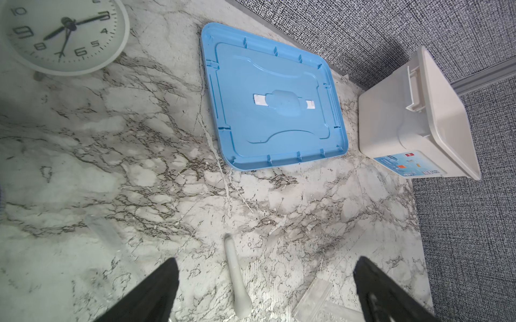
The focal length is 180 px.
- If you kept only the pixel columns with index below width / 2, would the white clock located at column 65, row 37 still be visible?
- yes
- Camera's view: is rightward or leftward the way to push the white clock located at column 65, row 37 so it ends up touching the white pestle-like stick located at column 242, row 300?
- rightward
